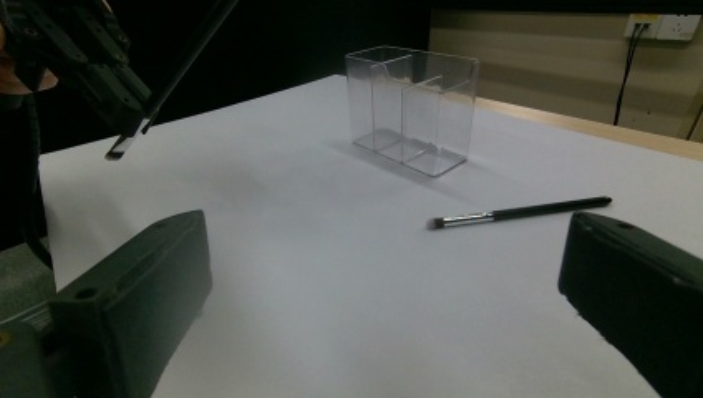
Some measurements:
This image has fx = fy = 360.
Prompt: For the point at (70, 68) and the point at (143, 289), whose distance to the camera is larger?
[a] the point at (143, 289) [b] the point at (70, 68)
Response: [b] the point at (70, 68)

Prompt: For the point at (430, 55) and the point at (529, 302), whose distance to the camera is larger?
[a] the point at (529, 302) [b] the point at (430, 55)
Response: [b] the point at (430, 55)

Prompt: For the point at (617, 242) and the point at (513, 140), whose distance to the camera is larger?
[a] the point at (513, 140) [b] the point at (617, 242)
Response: [a] the point at (513, 140)

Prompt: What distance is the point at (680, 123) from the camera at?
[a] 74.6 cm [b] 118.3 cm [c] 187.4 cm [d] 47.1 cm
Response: [b] 118.3 cm

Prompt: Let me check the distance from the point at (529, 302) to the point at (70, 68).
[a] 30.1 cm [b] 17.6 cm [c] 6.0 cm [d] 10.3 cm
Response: [a] 30.1 cm

